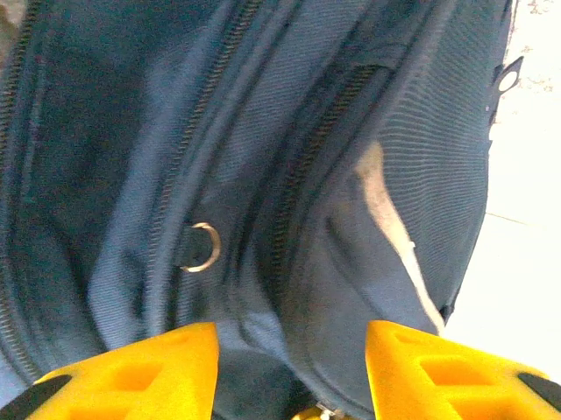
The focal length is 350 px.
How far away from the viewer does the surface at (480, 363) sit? About 66 millimetres.
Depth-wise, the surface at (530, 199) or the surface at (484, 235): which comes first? The surface at (530, 199).
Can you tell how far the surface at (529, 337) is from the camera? About 636 millimetres.
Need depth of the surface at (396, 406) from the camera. About 68 millimetres.
